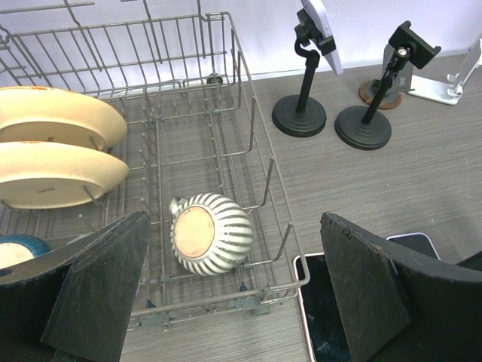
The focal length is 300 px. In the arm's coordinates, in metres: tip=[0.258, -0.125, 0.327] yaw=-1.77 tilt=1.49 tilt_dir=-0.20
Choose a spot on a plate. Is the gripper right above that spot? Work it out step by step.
Plate: at (46, 175)
Where the gripper would land: (233, 295)
Error right in the image ≈ -0.208 m
Error up in the image ≈ 0.123 m
Image right, in the arm's axes = (cos(yaw), sin(yaw)) = (cos(-1.77), sin(-1.77)) = (-0.198, -0.980)
Image up, in the arm's axes = (-sin(yaw), cos(yaw)) = (0.980, -0.198)
Move = error right × image right + error up × image up = -0.208 × (-0.198, -0.980) + 0.123 × (0.980, -0.198) = (0.162, 0.179) m
New position = tip + move = (0.258, -0.125) + (0.162, 0.179) = (0.420, 0.054) m
Distance to move = √(0.162² + 0.179²) = 0.241 m
Lined up (within 0.02 m)? 0.241 ≥ 0.02, so no
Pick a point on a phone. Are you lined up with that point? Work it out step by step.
Phone: at (327, 343)
Where the gripper would land: (233, 295)
Error right in the image ≈ 0.124 m
Error up in the image ≈ -0.023 m
Image right, in the arm's axes = (cos(yaw), sin(yaw)) = (cos(-1.77), sin(-1.77)) = (-0.198, -0.980)
Image up, in the arm's axes = (-sin(yaw), cos(yaw)) = (0.980, -0.198)
Move = error right × image right + error up × image up = 0.124 × (-0.198, -0.980) + (-0.023) × (0.980, -0.198) = (-0.047, -0.117) m
New position = tip + move = (0.258, -0.125) + (-0.047, -0.117) = (0.211, -0.242) m
Distance to move = √((-0.047)² + (-0.117)²) = 0.126 m
Lined up (within 0.02 m)? 0.126 ≥ 0.02, so no
